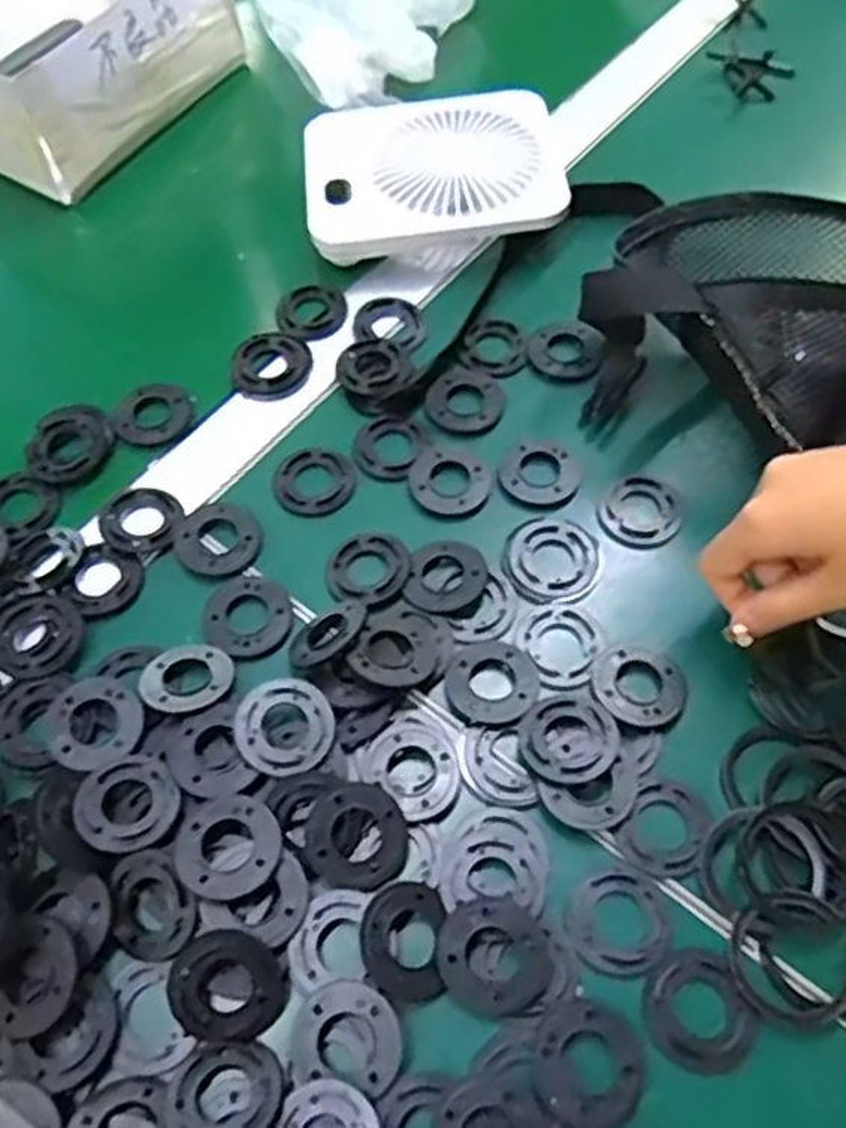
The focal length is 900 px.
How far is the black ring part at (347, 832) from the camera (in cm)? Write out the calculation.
Endpoints: (356, 782), (356, 890)
True size ~ 4.7 cm
Size in the image = 890 - 782 = 108 px
Depth = focal length * true size / size in the image = 900 * 4.7 / 108 = 39.2 cm
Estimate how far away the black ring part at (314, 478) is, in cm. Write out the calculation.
Endpoints: (272, 482), (356, 482)
True size ~ 4.7 cm
Size in the image = 356 - 272 = 84 px
Depth = focal length * true size / size in the image = 900 * 4.7 / 84 = 50.4 cm
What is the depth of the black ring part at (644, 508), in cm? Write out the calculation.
Endpoints: (596, 512), (680, 512)
True size ~ 4.5 cm
Size in the image = 680 - 596 = 84 px
Depth = focal length * true size / size in the image = 900 * 4.5 / 84 = 48.2 cm
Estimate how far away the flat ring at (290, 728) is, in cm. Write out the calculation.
Endpoints: (233, 727), (336, 727)
True size ~ 4.7 cm
Size in the image = 336 - 233 = 103 px
Depth = focal length * true size / size in the image = 900 * 4.7 / 103 = 41.1 cm
